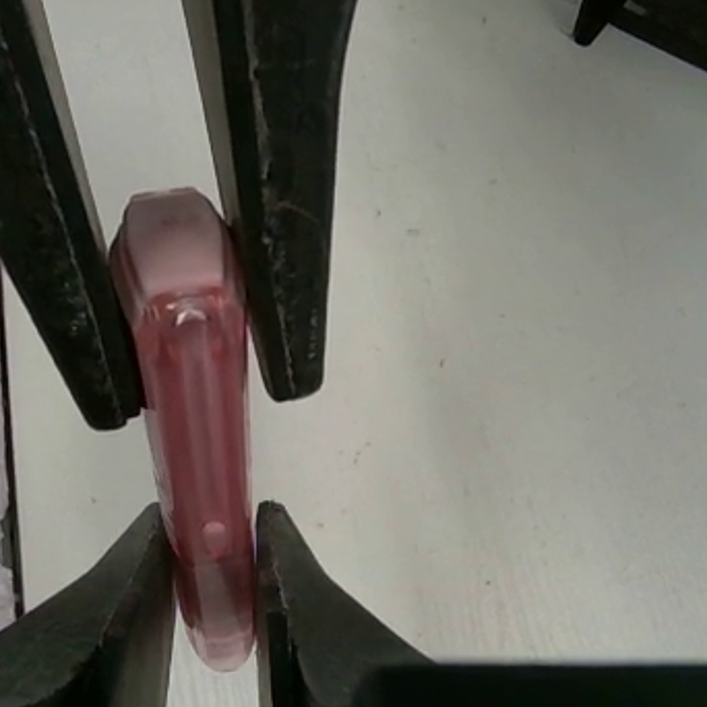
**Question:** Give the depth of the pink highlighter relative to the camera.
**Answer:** 83 mm

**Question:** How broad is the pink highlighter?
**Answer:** 12 mm

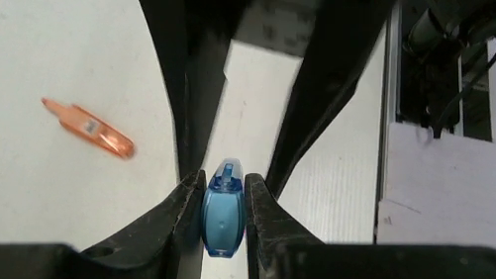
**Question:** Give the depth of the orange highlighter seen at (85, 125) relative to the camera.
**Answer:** 408 mm

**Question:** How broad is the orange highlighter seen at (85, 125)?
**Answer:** 26 mm

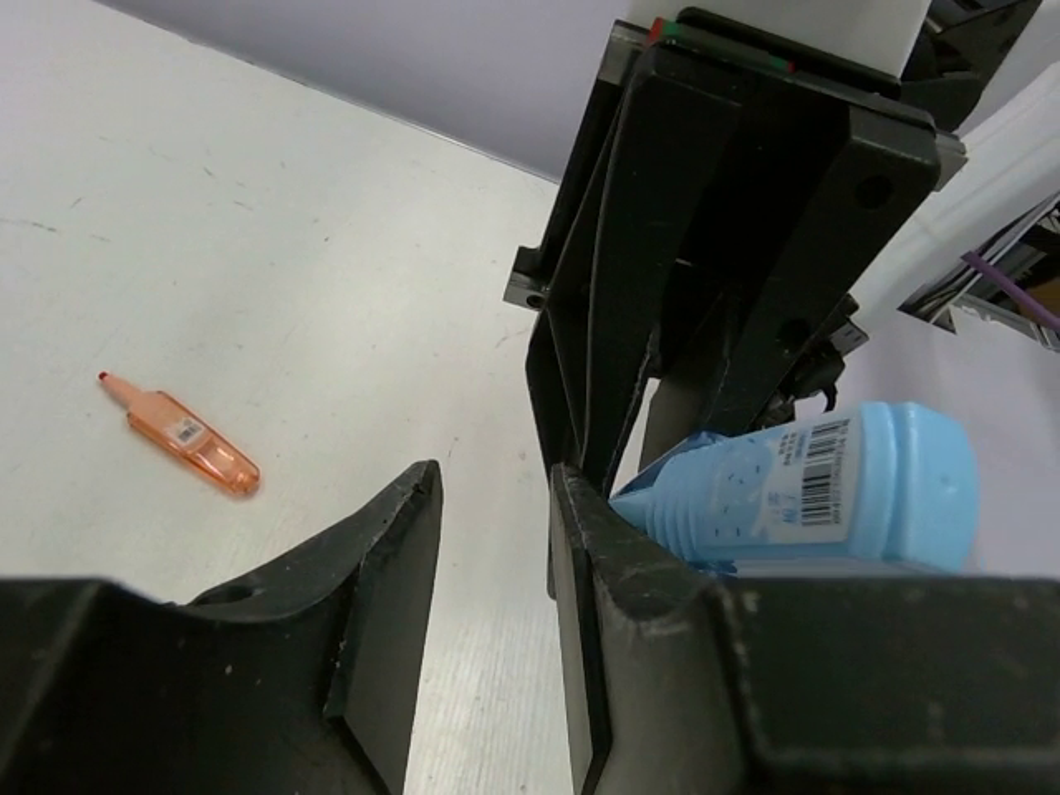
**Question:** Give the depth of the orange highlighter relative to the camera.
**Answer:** 377 mm

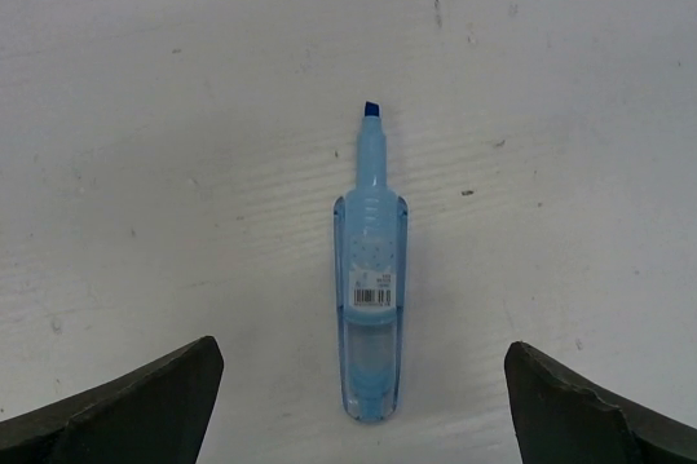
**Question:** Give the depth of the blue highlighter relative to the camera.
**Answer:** 181 mm

